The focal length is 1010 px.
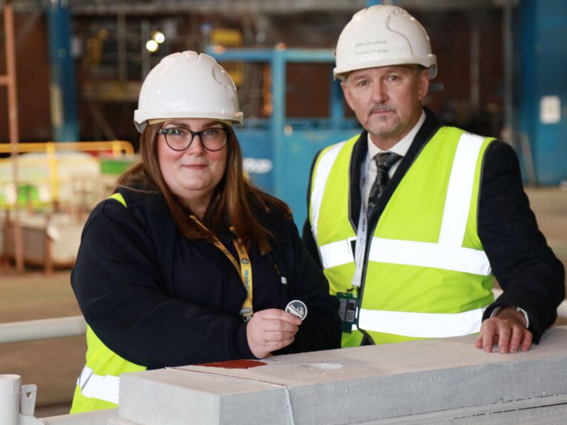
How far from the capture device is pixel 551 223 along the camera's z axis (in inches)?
675

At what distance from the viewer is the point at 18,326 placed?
4.38 m

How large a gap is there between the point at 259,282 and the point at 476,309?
0.85 meters

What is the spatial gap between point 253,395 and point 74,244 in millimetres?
11624

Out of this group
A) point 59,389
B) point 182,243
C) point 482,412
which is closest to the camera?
point 482,412

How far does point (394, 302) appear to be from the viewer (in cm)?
345

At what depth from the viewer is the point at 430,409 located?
7.36 ft

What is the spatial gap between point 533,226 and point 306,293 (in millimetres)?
794

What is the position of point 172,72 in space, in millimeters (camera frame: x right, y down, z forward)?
(-331, -417, 2996)

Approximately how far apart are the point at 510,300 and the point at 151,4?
26.5 meters

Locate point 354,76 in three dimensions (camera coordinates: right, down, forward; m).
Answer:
(0.26, -0.50, 3.67)

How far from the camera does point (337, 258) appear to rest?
366cm

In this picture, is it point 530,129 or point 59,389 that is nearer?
point 59,389

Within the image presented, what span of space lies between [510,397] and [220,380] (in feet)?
2.29

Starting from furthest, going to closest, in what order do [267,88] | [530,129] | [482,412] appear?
[530,129] > [267,88] > [482,412]

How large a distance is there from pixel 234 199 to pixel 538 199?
19.4 meters

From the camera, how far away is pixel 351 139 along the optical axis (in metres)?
3.89

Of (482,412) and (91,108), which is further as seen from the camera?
(91,108)

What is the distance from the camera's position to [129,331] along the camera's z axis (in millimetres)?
2648

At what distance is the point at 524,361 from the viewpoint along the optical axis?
2396 millimetres

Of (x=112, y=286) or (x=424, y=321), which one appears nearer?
(x=112, y=286)

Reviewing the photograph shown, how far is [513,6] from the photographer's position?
1013 inches

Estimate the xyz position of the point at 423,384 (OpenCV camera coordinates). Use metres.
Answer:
(0.31, 0.38, 2.22)
